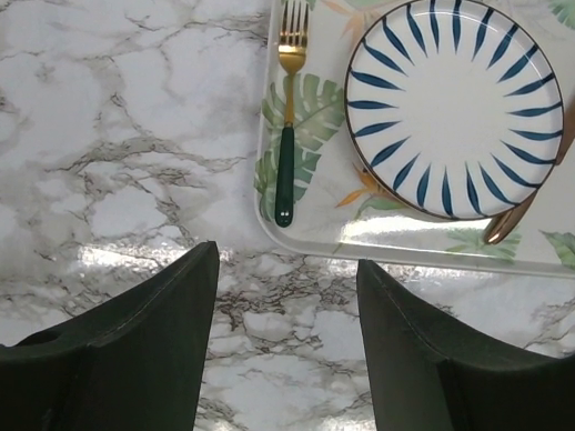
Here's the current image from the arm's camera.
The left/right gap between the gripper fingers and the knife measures 0.19 meters to the right.
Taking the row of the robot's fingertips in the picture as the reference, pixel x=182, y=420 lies below it.
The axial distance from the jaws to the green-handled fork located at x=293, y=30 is 0.28 meters.
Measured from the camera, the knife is 0.38 meters away.
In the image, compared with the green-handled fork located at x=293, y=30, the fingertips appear lower.
